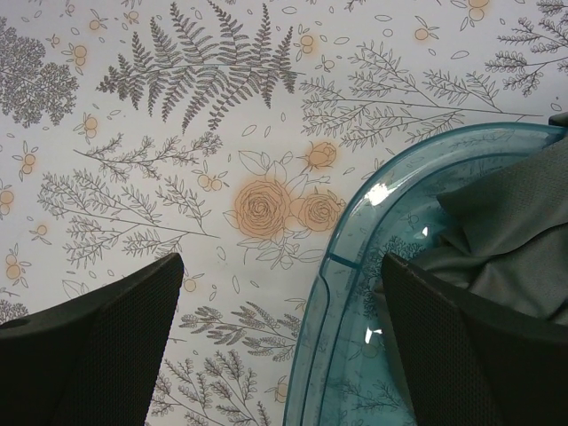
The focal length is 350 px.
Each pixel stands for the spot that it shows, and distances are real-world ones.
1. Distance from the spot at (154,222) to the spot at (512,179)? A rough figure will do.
9 inches
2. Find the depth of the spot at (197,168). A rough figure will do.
10 inches
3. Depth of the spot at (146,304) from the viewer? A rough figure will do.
4 inches
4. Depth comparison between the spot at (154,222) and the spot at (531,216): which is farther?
the spot at (154,222)
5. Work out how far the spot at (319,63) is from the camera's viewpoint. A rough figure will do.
10 inches
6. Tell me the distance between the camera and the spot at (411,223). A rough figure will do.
9 inches
